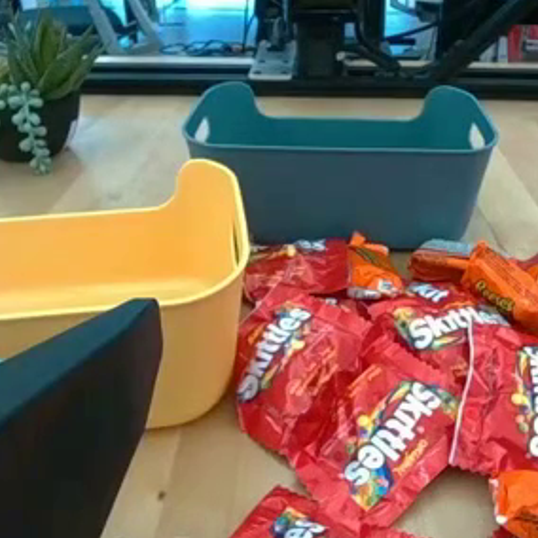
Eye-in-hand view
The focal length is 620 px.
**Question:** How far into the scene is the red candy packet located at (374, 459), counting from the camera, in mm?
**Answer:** 253 mm

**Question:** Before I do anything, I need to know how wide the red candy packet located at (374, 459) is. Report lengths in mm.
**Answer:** 52 mm

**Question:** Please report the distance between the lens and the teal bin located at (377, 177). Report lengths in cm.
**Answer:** 37.4 cm

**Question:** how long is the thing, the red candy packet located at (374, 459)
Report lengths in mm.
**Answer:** 80 mm

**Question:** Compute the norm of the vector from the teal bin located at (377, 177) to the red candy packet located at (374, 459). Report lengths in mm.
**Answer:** 175 mm

